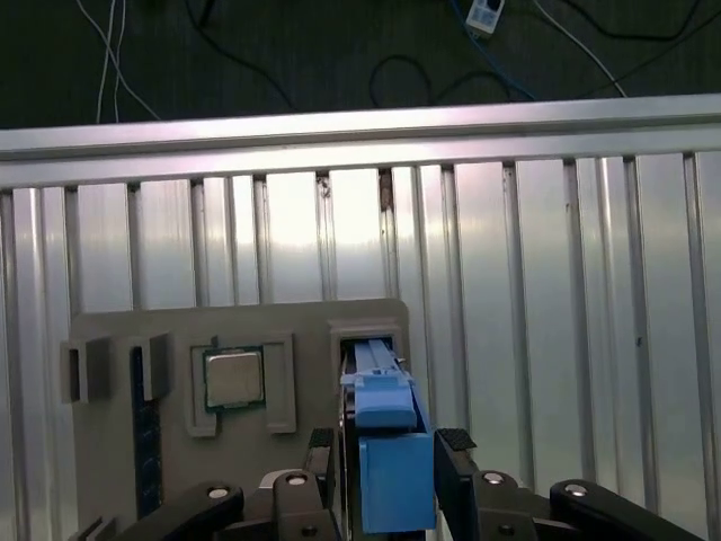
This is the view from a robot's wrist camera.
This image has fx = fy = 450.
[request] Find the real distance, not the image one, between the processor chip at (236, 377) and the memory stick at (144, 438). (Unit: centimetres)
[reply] approx 6.1 cm
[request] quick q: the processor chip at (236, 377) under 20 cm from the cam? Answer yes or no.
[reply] no
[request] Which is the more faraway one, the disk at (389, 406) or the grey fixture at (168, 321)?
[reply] The grey fixture is further away.
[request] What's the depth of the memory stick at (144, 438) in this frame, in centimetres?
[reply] Its depth is about 25.4 cm.
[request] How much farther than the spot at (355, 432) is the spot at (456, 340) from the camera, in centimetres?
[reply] The spot at (456, 340) is farther by 15.5 cm.
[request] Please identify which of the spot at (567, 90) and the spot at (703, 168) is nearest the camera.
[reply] The spot at (703, 168), it seems.
